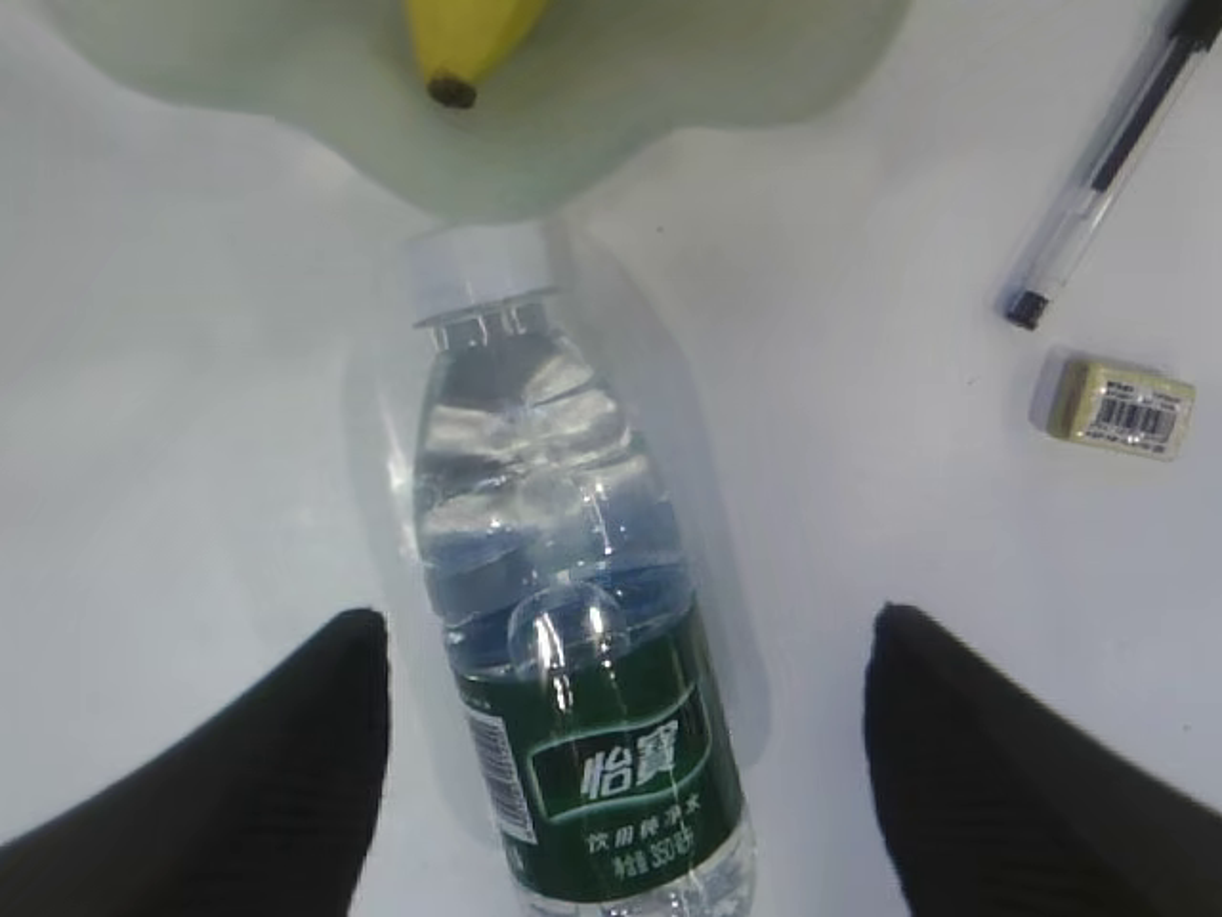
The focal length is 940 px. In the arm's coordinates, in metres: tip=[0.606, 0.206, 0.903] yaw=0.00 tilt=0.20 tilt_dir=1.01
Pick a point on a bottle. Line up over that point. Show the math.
Bottle: pixel (562, 593)
Where the gripper would land: (583, 497)
Gap right in the picture: about -0.005 m
Gap up in the picture: about -0.019 m
Picture right, in the arm's axes = (cos(yaw), sin(yaw)) = (cos(0.00), sin(0.00)) = (1.000, 0.000)
Picture up, in the arm's axes = (-sin(yaw), cos(yaw)) = (0.000, 1.000)
Move = gap right * picture right + gap up * picture up = -0.005 * (1.000, 0.000) + (-0.019) * (0.000, 1.000) = (-0.005, -0.019) m
Target = tip + move = (0.606, 0.206) + (-0.005, -0.019) = (0.601, 0.187) m
Distance to move = sqrt((-0.005)^2 + (-0.019)^2) = 0.01965 m
Already lined up (within 0.02 m)? 0.01965 < 0.02, so yes
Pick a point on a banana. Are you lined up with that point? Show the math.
Banana: pixel (464, 39)
Where the gripper would land: (583, 497)
Gap right in the picture: about -0.024 m
Gap up in the picture: about 0.093 m
Picture right, in the arm's axes = (cos(yaw), sin(yaw)) = (cos(0.00), sin(0.00)) = (1.000, 0.000)
Picture up, in the arm's axes = (-sin(yaw), cos(yaw)) = (0.000, 1.000)
Move = gap right * picture right + gap up * picture up = -0.024 * (1.000, 0.000) + 0.093 * (0.000, 1.000) = (-0.024, 0.093) m
Target = tip + move = (0.606, 0.206) + (-0.024, 0.093) = (0.582, 0.299) m
Distance to move = sqrt((-0.024)^2 + 0.093^2) = 0.096 m
Lined up (within 0.02 m)? 0.096 >= 0.02, so no
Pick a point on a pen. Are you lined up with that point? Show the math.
Pen: pixel (1194, 29)
Where the gripper would land: (583, 497)
Gap right in the picture: about 0.159 m
Gap up in the picture: about 0.107 m
Picture right, in the arm's axes = (cos(yaw), sin(yaw)) = (cos(0.00), sin(0.00)) = (1.000, 0.000)
Picture up, in the arm's axes = (-sin(yaw), cos(yaw)) = (0.000, 1.000)
Move = gap right * picture right + gap up * picture up = 0.159 * (1.000, 0.000) + 0.107 * (0.000, 1.000) = (0.159, 0.107) m
Target = tip + move = (0.606, 0.206) + (0.159, 0.107) = (0.765, 0.313) m
Distance to move = sqrt(0.159^2 + 0.107^2) = 0.192 m
Lined up (within 0.02 m)? 0.192 >= 0.02, so no
